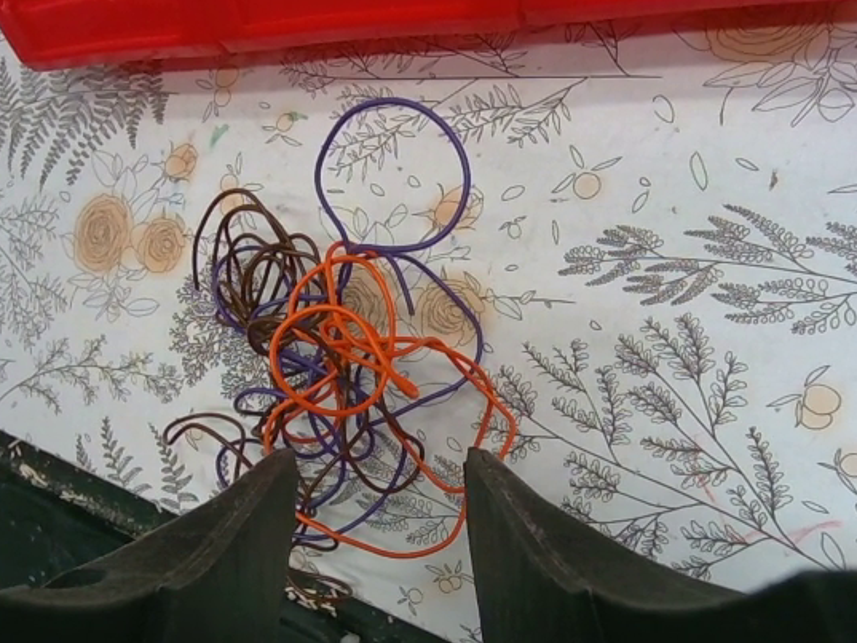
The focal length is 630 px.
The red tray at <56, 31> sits twenty-six centimetres from the gripper's fingertips.
